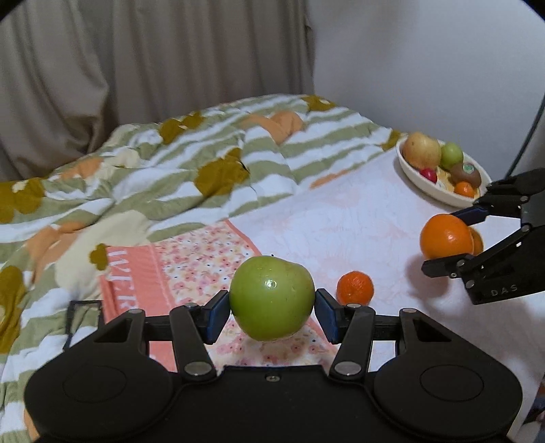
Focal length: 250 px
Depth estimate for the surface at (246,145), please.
74.8 cm
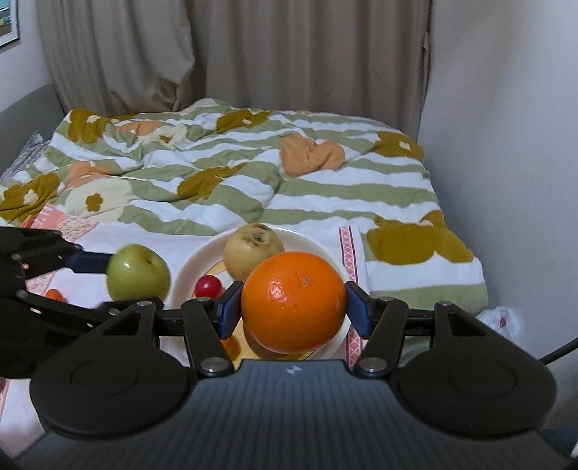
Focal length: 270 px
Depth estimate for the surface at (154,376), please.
4.7 cm
